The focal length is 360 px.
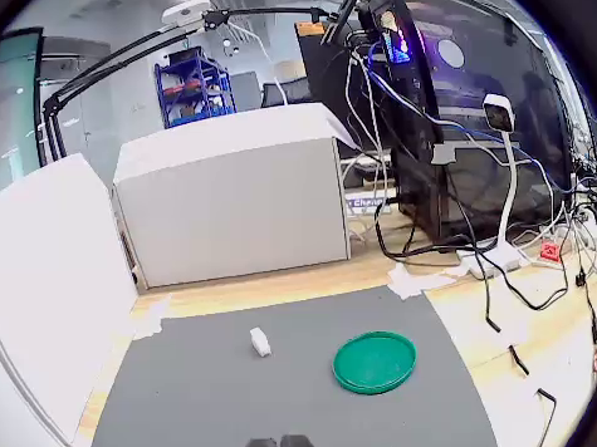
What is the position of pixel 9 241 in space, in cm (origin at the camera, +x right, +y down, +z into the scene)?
(-28.7, 0.9, 22.9)

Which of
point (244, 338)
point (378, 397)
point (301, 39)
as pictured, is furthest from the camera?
point (301, 39)

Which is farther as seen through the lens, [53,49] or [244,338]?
[53,49]

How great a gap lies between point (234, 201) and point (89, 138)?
4115mm

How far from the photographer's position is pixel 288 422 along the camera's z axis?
27.2 centimetres

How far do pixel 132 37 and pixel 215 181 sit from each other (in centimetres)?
445.0

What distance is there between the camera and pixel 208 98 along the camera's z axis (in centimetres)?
424.4

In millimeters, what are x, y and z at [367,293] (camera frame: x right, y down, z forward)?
(90, 89, 452)

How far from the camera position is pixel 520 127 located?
17.84 inches

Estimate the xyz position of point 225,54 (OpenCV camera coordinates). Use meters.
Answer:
(-1.109, -2.797, 4.963)

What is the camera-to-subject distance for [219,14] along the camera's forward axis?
16.67 inches

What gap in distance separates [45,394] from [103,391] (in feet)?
0.355

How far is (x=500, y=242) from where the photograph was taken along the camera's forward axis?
44.5 centimetres

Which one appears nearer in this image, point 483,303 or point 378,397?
point 378,397

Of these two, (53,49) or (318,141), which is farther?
(53,49)

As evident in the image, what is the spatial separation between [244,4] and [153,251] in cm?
501.6

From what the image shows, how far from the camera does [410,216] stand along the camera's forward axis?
64.2cm

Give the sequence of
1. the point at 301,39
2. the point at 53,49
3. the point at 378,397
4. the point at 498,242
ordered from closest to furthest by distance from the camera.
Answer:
the point at 378,397
the point at 498,242
the point at 301,39
the point at 53,49

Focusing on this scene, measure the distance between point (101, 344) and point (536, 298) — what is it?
593 mm

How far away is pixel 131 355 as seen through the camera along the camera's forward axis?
0.387 meters

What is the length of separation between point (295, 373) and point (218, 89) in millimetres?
4773

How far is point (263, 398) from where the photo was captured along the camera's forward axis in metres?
0.306

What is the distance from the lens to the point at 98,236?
1.439ft
